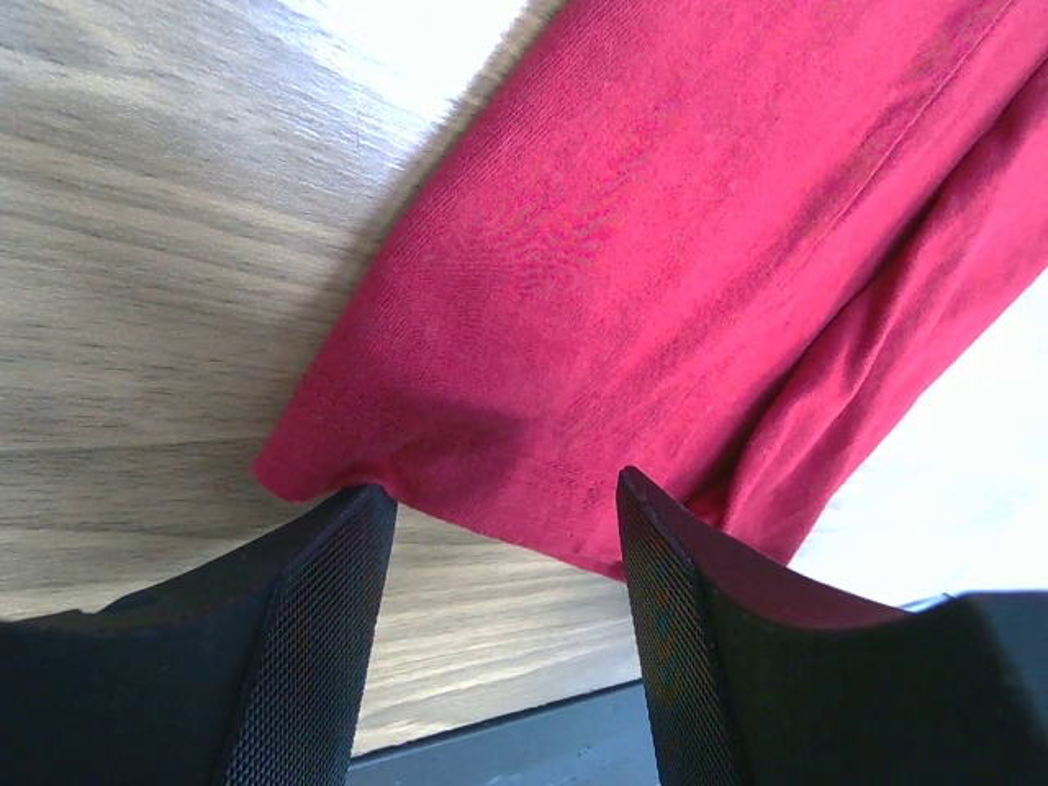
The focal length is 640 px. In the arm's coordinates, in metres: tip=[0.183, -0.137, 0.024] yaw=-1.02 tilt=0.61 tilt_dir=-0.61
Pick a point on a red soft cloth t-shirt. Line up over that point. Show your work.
Red soft cloth t-shirt: at (722, 225)
Spot straight below the gripper: (474, 451)
Error right in the picture ≈ 0.073 m
Error up in the picture ≈ 0.042 m
Picture right, in the arm's axes = (cos(yaw), sin(yaw)) = (cos(-1.02), sin(-1.02)) = (0.523, -0.852)
Picture up, in the arm's axes = (-sin(yaw), cos(yaw)) = (0.852, 0.523)
Move = error right * picture right + error up * picture up = 0.073 * (0.523, -0.852) + 0.042 * (0.852, 0.523) = (0.074, -0.040) m
Target = tip + move = (0.183, -0.137) + (0.074, -0.040) = (0.257, -0.177) m
Distance to move = sqrt(0.074^2 + (-0.040)^2) = 0.084 m
Lined up before moving (within 0.02 m)? 0.084 >= 0.02, so no
